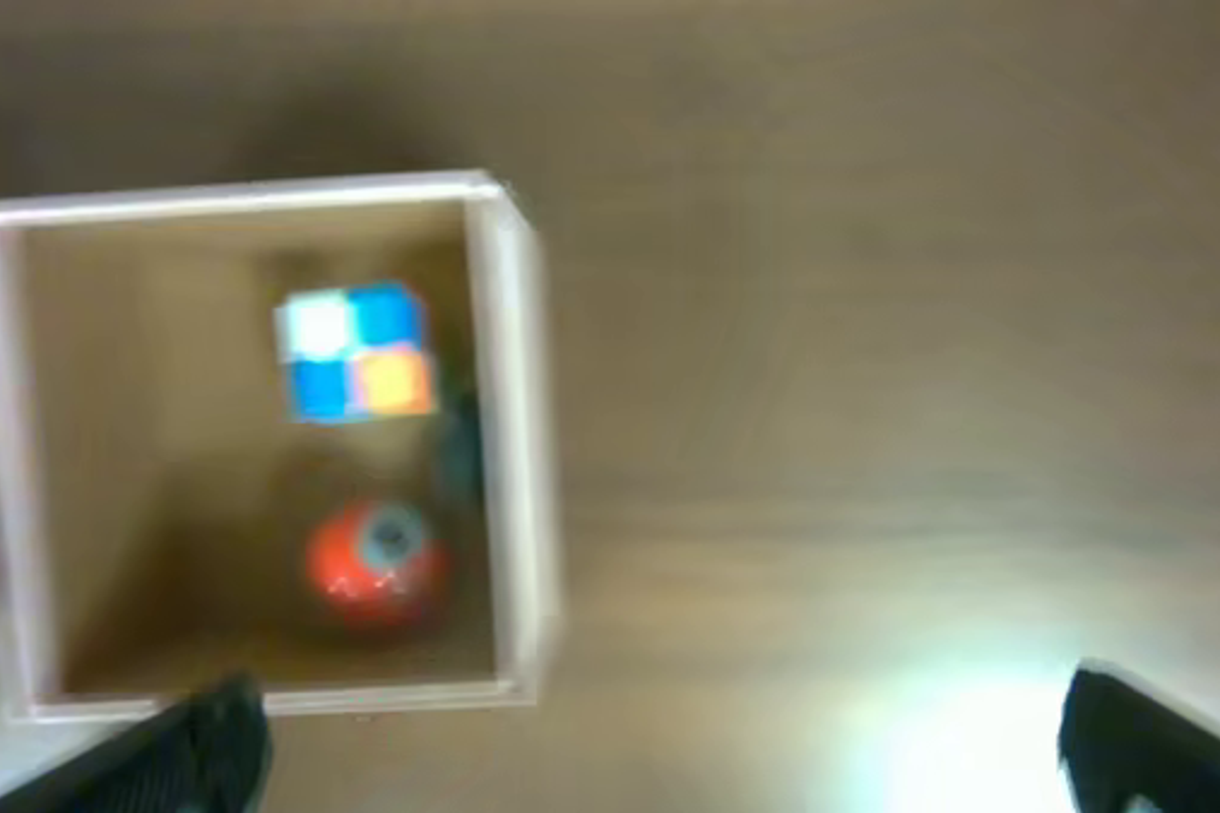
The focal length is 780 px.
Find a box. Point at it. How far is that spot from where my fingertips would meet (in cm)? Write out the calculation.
Where the fingertips would meet: at (643, 717), depth ≈ 9.5 cm
Box: at (162, 484), depth ≈ 37.9 cm
Ahead = object depth - fingertip depth = 37.9 - 9.5 = 28.4 cm
Right of the fingertips ≈ -23.6 cm
Down from the fingertips ≈ -0.8 cm
Straight-line distance = √(ahead² + right² + down²) = √(28.4² + (-23.6)² + (-0.8)²) = 36.9 cm
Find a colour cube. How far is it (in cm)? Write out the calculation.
Position in the image: (350, 328)
Edge pixels: (284, 362), (427, 344)
Size in pixels = √((427 - 284)² + (362 - 344)²) = 144 px
Physical size ≈ 6.0 cm
Distance = focal length × physical size / size in pixels = 780 × 6.0 / 144 = 32.5 cm
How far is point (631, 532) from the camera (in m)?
0.387
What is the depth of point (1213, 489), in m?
0.388
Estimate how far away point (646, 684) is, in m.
0.391
